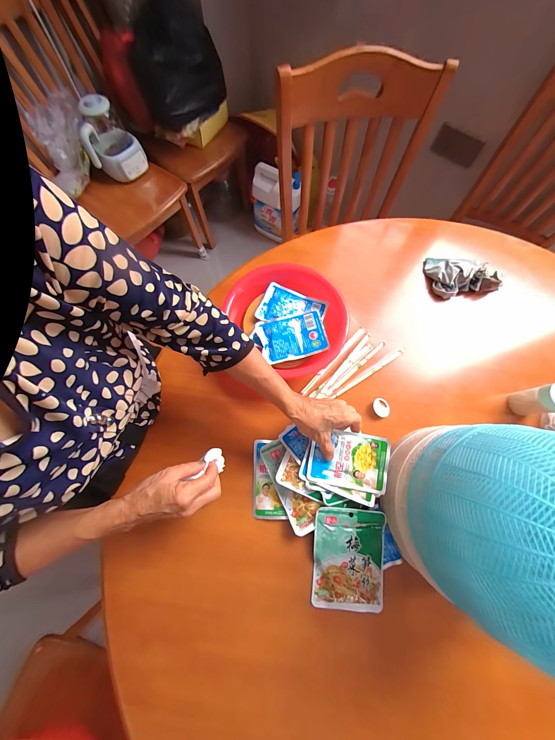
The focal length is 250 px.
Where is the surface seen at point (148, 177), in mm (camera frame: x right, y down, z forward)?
(-565, -844, 1086)

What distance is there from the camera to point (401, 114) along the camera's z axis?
666 millimetres

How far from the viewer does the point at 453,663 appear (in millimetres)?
376

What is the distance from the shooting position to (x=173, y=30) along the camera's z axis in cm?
90.3

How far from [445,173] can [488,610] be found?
1284 mm

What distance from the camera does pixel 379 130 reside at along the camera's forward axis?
2.266 ft

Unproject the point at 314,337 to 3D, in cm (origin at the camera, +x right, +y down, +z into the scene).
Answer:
(7.0, -6.3, 47.4)

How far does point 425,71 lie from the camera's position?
58.2 cm

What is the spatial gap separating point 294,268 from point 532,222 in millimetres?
1085

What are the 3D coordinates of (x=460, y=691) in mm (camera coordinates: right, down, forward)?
(272, 478, 369)

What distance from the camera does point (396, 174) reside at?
0.820 meters

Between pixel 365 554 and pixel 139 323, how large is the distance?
47.3cm

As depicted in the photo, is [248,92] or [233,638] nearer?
[233,638]

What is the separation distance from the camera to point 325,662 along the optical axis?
14.59 inches

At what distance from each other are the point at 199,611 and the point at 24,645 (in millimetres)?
1798

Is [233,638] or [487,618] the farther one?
[233,638]

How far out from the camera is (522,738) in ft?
1.168

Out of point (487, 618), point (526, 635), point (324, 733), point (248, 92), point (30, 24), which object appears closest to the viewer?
point (526, 635)

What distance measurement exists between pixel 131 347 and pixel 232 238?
1.429 m

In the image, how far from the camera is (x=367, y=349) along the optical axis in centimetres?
51.0

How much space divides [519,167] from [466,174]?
5.87 inches

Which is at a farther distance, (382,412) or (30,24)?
(30,24)

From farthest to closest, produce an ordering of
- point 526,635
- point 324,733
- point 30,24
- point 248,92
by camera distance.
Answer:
point 248,92, point 30,24, point 324,733, point 526,635
